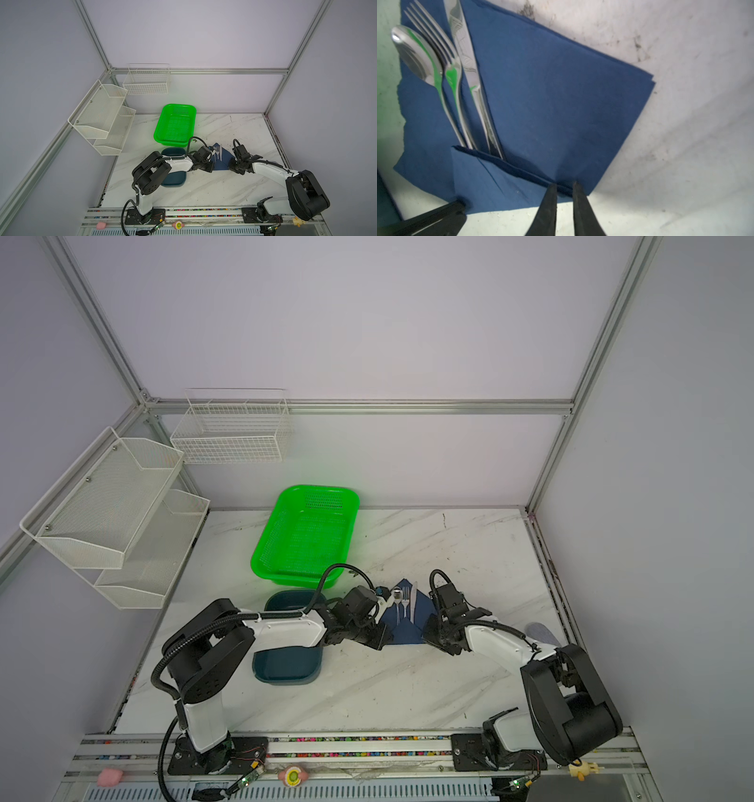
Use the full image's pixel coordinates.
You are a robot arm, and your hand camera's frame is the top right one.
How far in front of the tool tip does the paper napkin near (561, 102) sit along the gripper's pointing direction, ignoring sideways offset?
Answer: 1.9 cm
